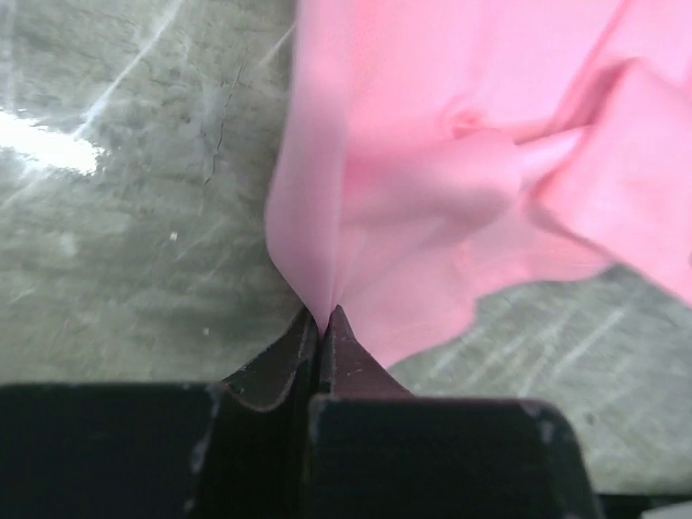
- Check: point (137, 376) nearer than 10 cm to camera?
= Nope
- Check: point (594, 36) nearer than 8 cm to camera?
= Nope
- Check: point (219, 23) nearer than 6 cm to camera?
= Nope
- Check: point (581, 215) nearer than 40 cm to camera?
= Yep
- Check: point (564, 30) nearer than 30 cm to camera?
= Yep
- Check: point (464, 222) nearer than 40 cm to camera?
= Yep
